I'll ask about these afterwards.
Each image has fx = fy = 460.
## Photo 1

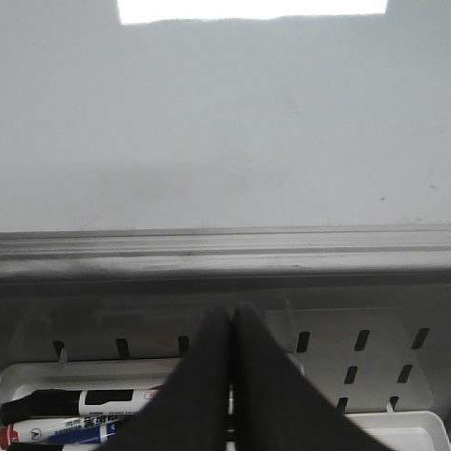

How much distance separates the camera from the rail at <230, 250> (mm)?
197 millimetres
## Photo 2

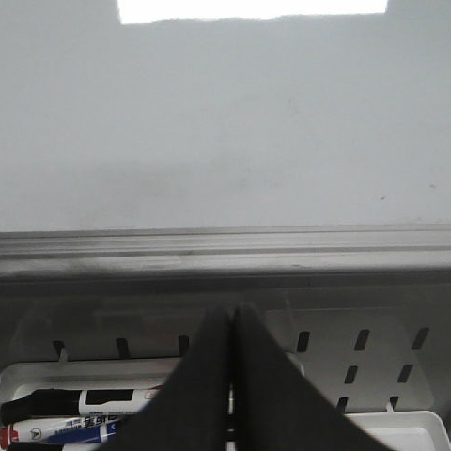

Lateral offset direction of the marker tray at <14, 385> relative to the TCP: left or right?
Left
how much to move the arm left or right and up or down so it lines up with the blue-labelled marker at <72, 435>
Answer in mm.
Left 96 millimetres and down 152 millimetres
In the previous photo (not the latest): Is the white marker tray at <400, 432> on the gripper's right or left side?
Right
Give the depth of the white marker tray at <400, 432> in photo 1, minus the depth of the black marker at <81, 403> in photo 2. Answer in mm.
85 millimetres
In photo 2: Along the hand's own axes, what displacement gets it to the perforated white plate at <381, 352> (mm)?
Right 103 millimetres, down 128 millimetres and forward 164 millimetres
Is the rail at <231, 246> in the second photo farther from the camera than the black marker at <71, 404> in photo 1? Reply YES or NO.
NO
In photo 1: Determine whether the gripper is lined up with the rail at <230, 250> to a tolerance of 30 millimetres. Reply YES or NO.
YES
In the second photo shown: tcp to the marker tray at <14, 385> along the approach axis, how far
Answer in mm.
151 millimetres
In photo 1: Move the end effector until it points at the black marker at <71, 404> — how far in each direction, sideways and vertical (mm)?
Left 101 millimetres and down 144 millimetres
